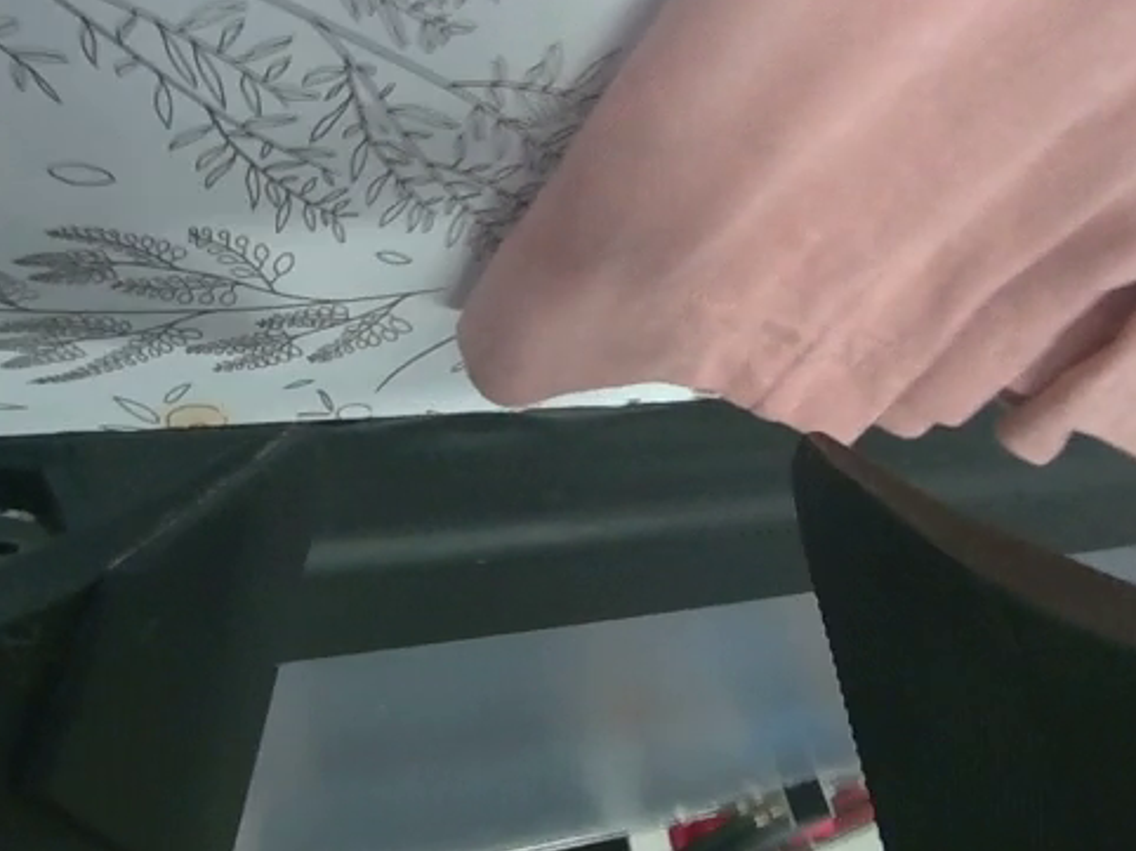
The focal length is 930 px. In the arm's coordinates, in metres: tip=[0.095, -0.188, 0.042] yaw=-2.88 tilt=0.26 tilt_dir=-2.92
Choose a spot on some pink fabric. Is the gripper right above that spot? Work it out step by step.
Pink fabric: pixel (965, 128)
Going straight down, the gripper lands at: (520, 355)
Offset right in the image ~ 0.079 m
Offset up in the image ~ 0.029 m
Image right, in the arm's axes = (cos(yaw), sin(yaw)) = (cos(-2.88), sin(-2.88)) = (-0.966, -0.259)
Image up, in the arm's axes = (-sin(yaw), cos(yaw)) = (0.259, -0.966)
Move = offset right * image right + offset up * image up = 0.079 * (-0.966, -0.259) + 0.029 * (0.259, -0.966) = (-0.069, -0.048) m
New position = tip + move = (0.095, -0.188) + (-0.069, -0.048) = (0.026, -0.236) m
Distance to move = sqrt((-0.069)**2 + (-0.048)**2) = 0.084 m
Lined up (within 0.02 m)? 0.084 >= 0.02, so no
